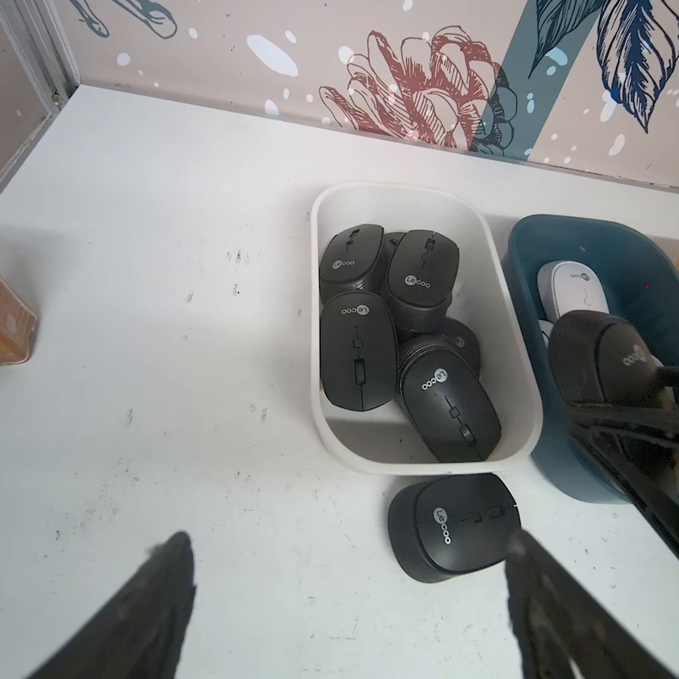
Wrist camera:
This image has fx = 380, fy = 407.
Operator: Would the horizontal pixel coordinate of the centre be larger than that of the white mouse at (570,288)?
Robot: no
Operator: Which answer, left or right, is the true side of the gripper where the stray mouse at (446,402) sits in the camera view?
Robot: right
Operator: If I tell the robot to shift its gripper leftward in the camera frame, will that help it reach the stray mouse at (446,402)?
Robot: no
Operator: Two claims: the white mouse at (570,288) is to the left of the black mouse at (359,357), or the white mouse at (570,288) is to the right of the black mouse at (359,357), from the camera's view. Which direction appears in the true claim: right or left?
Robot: right
